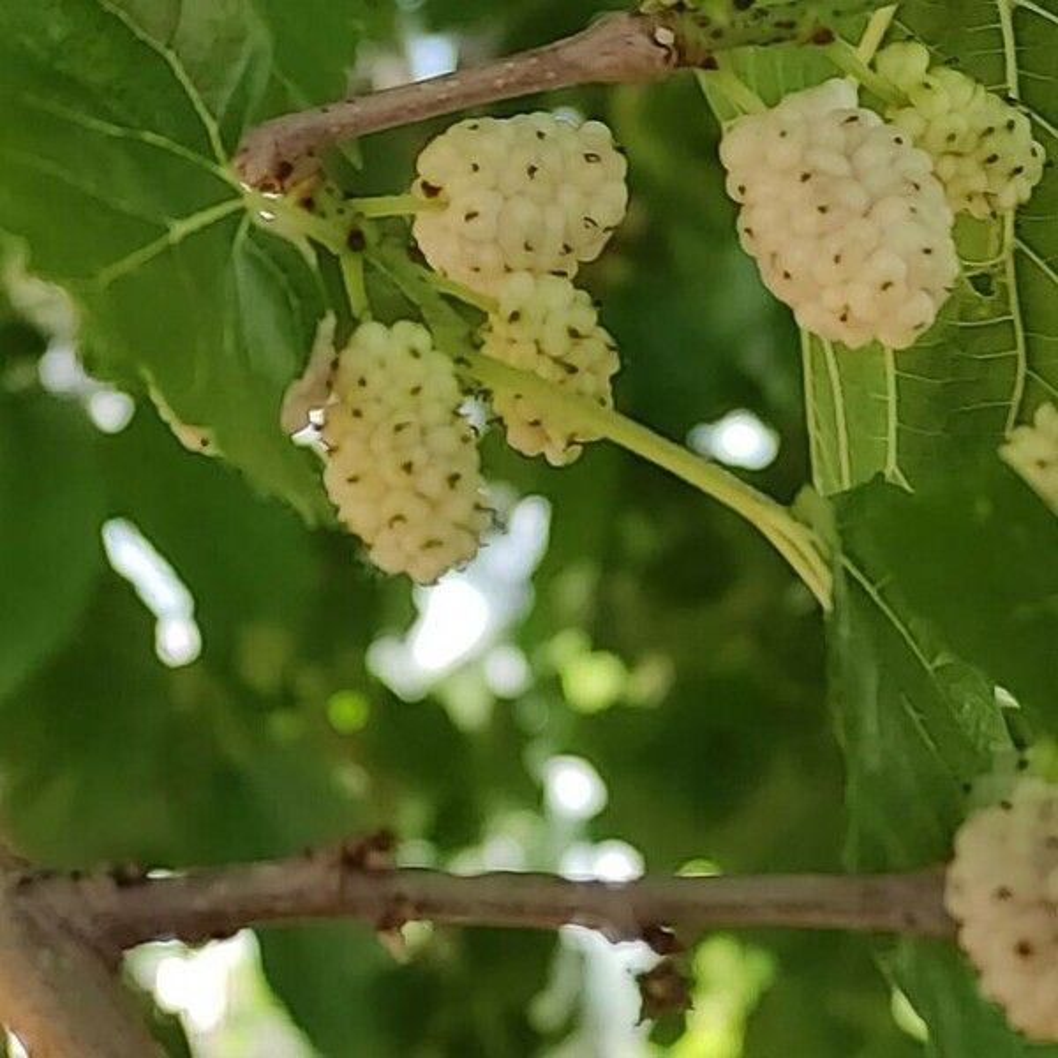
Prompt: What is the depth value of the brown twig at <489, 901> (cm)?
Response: 22.9 cm.

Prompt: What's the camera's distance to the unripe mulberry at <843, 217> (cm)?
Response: 23.1 cm.

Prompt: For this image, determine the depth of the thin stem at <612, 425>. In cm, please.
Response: 24.8 cm.

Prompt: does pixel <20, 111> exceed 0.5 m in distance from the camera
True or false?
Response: False.

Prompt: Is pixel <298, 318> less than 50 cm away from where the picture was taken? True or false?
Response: True.

